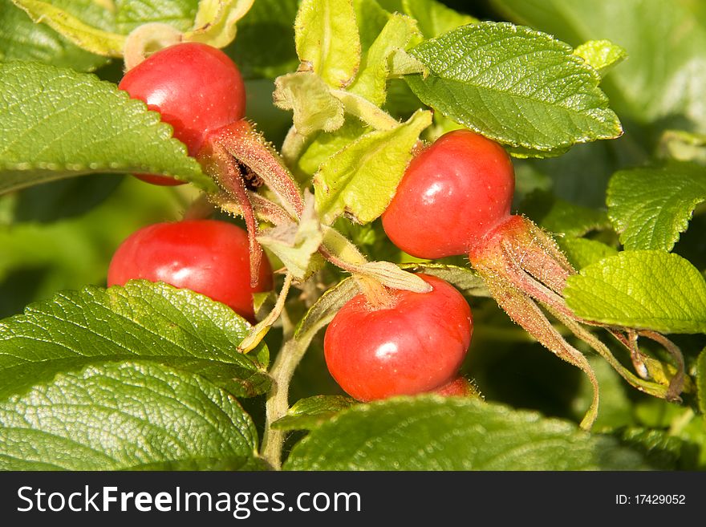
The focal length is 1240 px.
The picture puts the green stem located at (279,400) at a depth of 189mm.
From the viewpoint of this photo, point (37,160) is 167mm away.
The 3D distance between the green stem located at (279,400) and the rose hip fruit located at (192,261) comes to 25mm.
